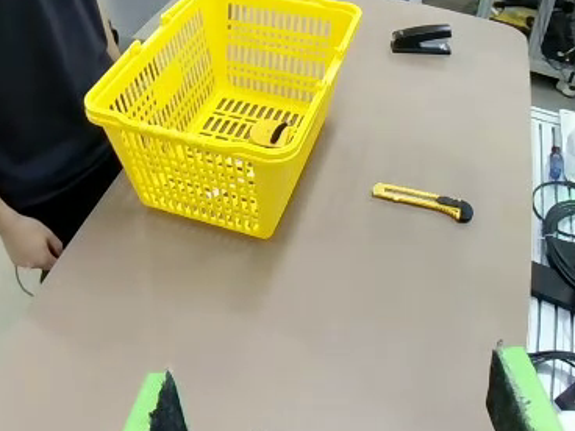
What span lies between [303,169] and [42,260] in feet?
1.42

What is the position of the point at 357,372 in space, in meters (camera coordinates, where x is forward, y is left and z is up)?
(0.614, -0.077, -0.176)

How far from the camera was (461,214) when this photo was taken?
76.0cm

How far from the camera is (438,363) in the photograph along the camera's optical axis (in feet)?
2.04

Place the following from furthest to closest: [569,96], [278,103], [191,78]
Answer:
[569,96] → [278,103] → [191,78]

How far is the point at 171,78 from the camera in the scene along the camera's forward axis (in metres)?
0.77

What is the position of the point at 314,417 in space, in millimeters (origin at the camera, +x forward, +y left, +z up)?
(578, -29, -216)

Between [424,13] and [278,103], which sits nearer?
[278,103]

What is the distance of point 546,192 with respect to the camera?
3.309ft

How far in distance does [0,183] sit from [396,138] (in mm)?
641

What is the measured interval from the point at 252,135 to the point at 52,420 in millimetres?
499

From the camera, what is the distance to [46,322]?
0.64 meters

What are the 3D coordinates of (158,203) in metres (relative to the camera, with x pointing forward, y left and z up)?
(0.732, 0.170, 0.015)

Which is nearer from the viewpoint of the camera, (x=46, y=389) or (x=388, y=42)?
(x=46, y=389)

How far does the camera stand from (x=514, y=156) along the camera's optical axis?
0.86 m

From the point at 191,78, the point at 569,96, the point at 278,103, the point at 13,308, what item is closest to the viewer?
the point at 191,78

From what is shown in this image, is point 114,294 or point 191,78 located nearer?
point 114,294

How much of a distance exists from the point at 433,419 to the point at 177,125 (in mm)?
535

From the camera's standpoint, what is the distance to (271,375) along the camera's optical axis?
1.999 feet

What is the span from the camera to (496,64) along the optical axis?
103.5 cm

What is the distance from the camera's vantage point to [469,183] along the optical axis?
813 millimetres

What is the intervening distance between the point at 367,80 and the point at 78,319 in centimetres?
62.9

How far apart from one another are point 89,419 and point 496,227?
58.0cm
